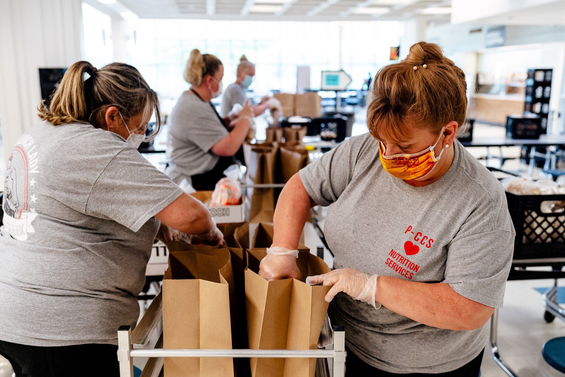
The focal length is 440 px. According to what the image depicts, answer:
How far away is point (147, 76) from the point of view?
1880cm

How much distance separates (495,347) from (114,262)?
2.34 metres

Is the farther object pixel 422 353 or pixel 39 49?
pixel 39 49

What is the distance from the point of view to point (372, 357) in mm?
1283

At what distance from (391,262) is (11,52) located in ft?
20.5

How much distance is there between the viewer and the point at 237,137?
2.93 meters

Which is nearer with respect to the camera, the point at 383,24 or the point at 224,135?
the point at 224,135

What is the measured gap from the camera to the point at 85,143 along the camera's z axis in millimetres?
1217

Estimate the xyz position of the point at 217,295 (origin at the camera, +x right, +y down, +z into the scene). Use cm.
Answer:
(-15, 25, 105)

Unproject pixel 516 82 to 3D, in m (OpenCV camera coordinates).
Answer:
(8.18, -3.70, 15.38)

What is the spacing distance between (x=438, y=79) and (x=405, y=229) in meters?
0.40

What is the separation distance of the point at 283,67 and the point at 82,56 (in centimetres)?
1412

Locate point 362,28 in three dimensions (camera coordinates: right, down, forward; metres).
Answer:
(3.66, -7.29, 20.08)

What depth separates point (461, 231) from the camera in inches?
43.4

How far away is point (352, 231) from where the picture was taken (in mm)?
1289

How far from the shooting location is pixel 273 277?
1207 millimetres

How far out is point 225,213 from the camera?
6.85ft

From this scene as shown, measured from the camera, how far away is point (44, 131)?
1281 mm

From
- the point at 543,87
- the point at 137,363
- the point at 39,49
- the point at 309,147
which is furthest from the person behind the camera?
the point at 543,87

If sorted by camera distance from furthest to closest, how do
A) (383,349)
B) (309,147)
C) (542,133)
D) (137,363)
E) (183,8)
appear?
1. (183,8)
2. (542,133)
3. (309,147)
4. (137,363)
5. (383,349)

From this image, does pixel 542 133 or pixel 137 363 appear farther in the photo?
pixel 542 133

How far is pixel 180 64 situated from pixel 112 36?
20.9ft

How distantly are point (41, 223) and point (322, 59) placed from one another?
65.1 feet
